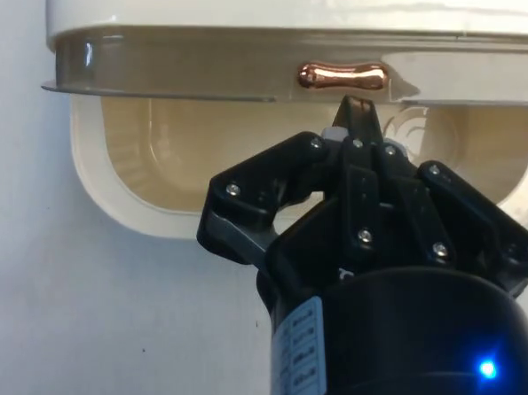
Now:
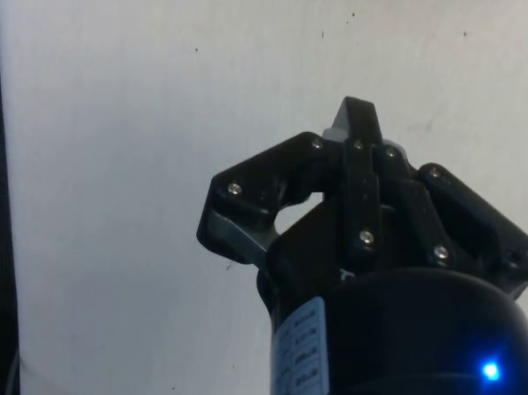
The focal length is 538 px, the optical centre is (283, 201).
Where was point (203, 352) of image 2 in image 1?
out of view
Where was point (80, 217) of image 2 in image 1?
out of view
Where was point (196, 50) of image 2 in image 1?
[153, 351]
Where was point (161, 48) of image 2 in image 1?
[122, 352]
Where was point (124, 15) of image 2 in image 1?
[87, 328]
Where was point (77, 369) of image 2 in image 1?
out of view
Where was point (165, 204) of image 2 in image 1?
out of view
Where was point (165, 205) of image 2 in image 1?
out of view
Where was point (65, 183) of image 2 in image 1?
out of view
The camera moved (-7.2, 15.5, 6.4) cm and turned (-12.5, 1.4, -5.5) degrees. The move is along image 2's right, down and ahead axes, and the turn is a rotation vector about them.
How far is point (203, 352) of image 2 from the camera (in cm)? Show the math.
Match in image 1: out of view, so can't triangulate
Estimated depth: about 60.3 cm
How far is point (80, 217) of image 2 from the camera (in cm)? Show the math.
Match in image 1: out of view, so can't triangulate
Estimated depth: about 55.4 cm
